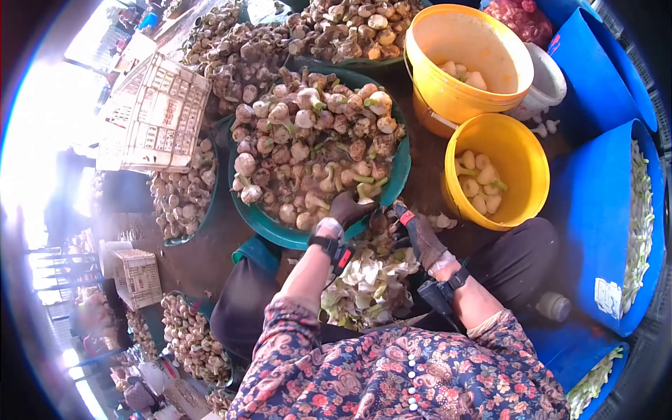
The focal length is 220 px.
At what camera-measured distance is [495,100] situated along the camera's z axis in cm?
30.9

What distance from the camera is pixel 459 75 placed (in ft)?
1.753

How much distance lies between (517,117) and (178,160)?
1153 millimetres

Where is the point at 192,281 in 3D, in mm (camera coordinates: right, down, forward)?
(-878, 363, 909)

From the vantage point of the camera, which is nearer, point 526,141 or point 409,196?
point 526,141

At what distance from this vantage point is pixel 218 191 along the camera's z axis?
0.821 metres

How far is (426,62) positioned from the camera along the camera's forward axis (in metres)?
0.322

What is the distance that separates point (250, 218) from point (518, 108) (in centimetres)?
94.5

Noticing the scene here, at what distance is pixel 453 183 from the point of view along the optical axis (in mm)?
412

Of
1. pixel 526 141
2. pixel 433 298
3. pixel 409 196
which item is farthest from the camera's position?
pixel 409 196

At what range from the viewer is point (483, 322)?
11.27 inches

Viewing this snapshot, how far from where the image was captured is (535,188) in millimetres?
396

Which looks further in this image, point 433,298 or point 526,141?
point 526,141

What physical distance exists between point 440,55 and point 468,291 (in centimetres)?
64.4

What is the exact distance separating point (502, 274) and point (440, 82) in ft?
1.262

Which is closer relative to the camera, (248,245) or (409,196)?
(248,245)

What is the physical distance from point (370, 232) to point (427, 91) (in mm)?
410

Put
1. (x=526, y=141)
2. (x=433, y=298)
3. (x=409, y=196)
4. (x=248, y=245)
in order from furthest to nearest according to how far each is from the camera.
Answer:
(x=409, y=196) → (x=248, y=245) → (x=526, y=141) → (x=433, y=298)

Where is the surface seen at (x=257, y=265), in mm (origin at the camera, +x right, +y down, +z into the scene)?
(-244, 130, 514)

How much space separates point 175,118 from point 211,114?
0.558ft

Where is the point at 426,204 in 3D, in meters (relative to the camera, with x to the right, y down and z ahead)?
(0.235, -0.034, 0.654)

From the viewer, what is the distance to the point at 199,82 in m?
0.473

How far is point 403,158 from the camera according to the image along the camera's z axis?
52.5cm
